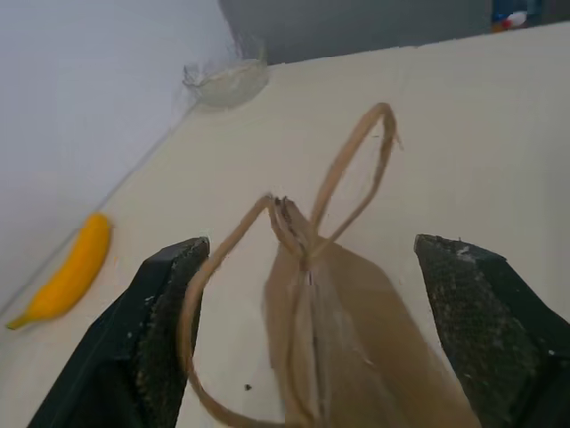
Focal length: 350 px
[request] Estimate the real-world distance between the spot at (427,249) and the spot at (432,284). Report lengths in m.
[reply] 0.010 meters
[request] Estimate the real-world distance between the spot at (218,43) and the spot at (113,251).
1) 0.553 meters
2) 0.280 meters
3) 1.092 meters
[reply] 1) 0.553 meters
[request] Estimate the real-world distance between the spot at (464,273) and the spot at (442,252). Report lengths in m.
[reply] 0.011 meters
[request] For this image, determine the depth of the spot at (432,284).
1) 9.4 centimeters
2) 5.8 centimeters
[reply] 1) 9.4 centimeters
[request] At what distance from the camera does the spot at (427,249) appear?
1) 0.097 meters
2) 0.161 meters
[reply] 1) 0.097 meters
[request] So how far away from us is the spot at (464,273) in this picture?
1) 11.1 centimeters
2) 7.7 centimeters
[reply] 2) 7.7 centimeters
